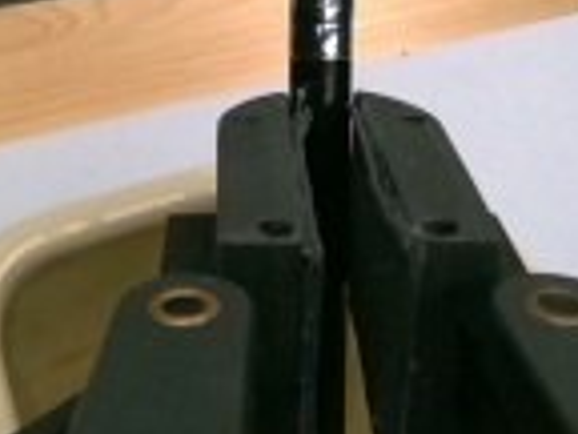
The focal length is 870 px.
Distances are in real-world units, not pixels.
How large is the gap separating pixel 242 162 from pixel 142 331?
27mm

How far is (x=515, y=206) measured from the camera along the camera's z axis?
289mm

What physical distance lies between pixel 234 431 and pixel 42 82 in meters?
0.287

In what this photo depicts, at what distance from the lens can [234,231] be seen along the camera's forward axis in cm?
8.0

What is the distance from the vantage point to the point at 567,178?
0.301 metres

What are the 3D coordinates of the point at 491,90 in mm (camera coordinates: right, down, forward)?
(75, -48, 326)

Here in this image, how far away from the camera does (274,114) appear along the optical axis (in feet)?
0.330

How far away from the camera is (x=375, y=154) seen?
0.094 m

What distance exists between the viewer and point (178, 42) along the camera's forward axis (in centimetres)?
34.9

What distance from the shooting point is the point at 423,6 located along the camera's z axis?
1.270 feet

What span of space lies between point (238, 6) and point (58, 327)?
26.0 centimetres

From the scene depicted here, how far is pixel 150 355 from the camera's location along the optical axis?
67 mm

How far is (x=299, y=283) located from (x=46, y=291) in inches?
2.42

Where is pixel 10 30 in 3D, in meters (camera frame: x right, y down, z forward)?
(-0.113, -0.076, 0.341)

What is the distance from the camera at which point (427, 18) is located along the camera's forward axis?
1.252 feet

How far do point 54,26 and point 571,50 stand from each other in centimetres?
20.9

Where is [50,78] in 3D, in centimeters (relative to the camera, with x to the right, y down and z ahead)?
(-9.2, -5.3, 32.5)

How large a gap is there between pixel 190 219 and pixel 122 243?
0.130 feet
